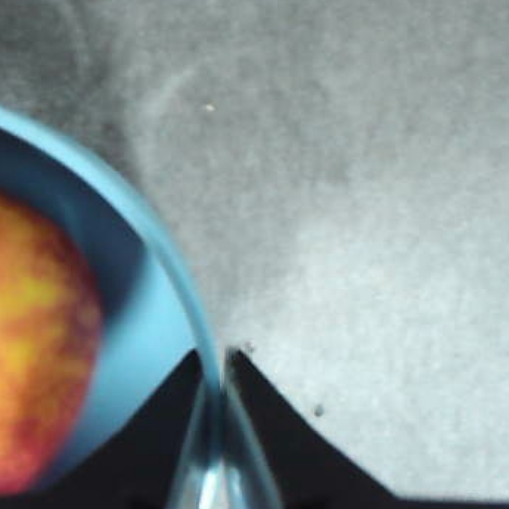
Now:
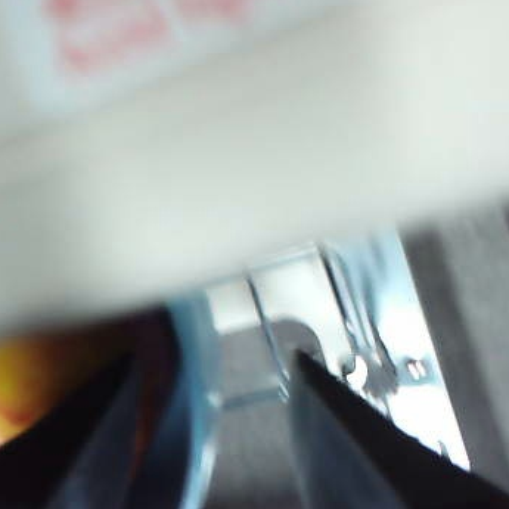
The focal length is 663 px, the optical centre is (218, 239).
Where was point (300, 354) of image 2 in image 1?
on the gripper
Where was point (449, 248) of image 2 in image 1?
out of view
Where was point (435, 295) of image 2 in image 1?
out of view
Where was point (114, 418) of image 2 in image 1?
on the gripper
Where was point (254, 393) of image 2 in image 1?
out of view
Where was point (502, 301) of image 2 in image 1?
out of view
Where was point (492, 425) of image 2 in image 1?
out of view
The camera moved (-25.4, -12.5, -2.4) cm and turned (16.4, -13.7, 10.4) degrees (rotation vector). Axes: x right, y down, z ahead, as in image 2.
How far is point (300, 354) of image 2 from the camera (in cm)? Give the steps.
Match in image 1: it moves with the camera, so can't triangulate
Estimated depth ≈ 12.6 cm
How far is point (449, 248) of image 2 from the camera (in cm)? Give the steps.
Match in image 1: out of view, so can't triangulate
Estimated depth ≈ 23.5 cm
